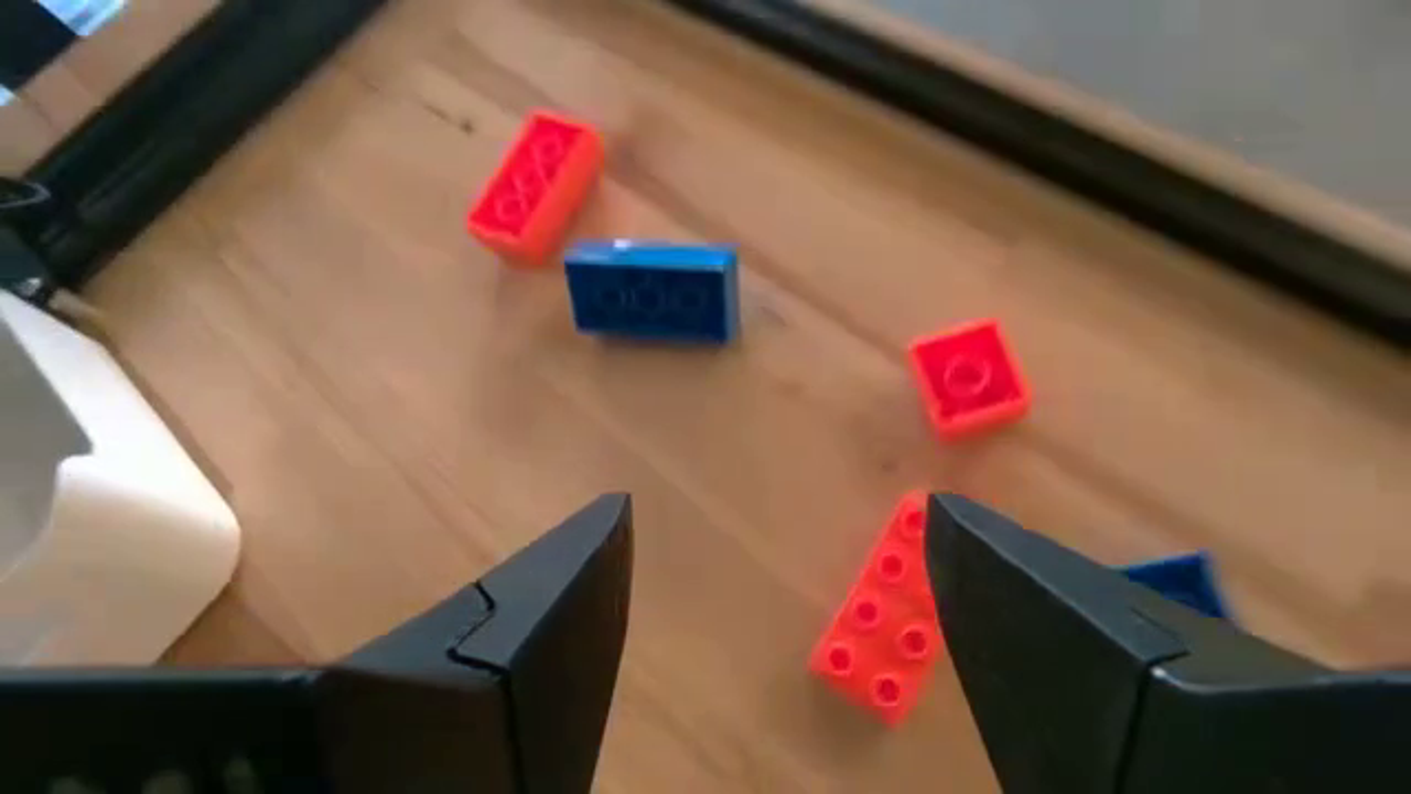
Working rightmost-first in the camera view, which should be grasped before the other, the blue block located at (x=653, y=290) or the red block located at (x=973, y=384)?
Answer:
the red block
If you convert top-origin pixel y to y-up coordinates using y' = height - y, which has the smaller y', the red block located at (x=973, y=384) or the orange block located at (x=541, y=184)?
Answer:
the red block
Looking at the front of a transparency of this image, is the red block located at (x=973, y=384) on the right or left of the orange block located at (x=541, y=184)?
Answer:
right
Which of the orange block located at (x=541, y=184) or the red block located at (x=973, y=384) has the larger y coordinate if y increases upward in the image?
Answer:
the orange block
